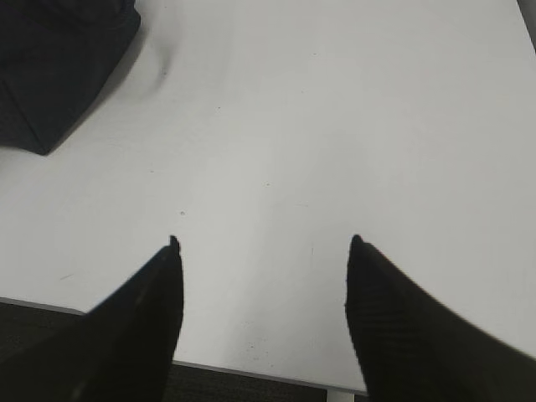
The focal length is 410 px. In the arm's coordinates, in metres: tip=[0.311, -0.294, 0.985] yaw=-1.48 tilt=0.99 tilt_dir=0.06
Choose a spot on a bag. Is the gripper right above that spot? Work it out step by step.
Bag: pixel (62, 46)
Going straight down, the gripper lands at: (246, 379)
Error right in the picture ~ -0.176 m
Error up in the picture ~ 0.274 m
Picture right, in the arm's axes = (cos(yaw), sin(yaw)) = (cos(-1.48), sin(-1.48)) = (0.091, -0.996)
Picture up, in the arm's axes = (-sin(yaw), cos(yaw)) = (0.996, 0.091)
Move = error right * picture right + error up * picture up = -0.176 * (0.091, -0.996) + 0.274 * (0.996, 0.091) = (0.257, 0.200) m
New position = tip + move = (0.311, -0.294) + (0.257, 0.200) = (0.568, -0.094) m
Distance to move = sqrt(0.257**2 + 0.200**2) = 0.326 m
Lined up (within 0.02 m)? 0.326 >= 0.02, so no
